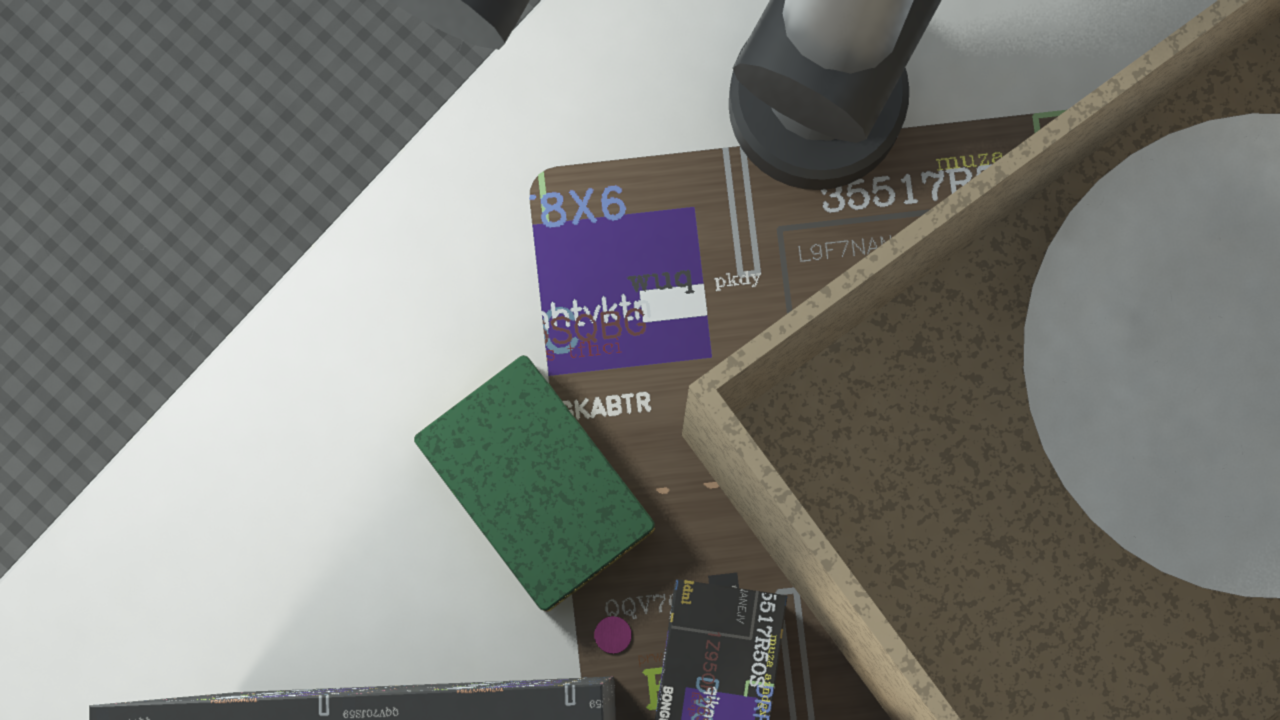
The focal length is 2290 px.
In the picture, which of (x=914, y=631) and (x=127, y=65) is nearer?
(x=914, y=631)

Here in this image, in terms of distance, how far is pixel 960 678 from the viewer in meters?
1.164

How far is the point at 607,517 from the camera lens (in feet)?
3.767

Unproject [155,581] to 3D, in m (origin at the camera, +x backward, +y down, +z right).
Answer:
(-1.176, 0.114, -0.249)

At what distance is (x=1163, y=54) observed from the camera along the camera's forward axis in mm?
983

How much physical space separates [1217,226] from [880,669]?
0.277 metres

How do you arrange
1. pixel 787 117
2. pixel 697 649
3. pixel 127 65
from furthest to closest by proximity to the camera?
pixel 127 65 → pixel 787 117 → pixel 697 649

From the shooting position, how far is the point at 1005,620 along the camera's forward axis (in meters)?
1.168

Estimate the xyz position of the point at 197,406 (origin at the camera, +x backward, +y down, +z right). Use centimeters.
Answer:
(-118.7, 2.4, -22.9)

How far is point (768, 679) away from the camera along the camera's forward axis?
1071 millimetres

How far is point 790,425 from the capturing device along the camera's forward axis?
1181mm

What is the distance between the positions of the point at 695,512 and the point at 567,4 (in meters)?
0.277

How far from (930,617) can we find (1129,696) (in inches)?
4.25

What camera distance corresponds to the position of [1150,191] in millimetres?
1106

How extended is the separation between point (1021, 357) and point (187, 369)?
3.180 feet

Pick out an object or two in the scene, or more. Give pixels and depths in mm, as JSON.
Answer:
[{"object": "coin", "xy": [613, 634], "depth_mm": 1169}]

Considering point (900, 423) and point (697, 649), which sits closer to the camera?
point (697, 649)

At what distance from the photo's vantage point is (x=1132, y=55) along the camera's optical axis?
1.209 meters
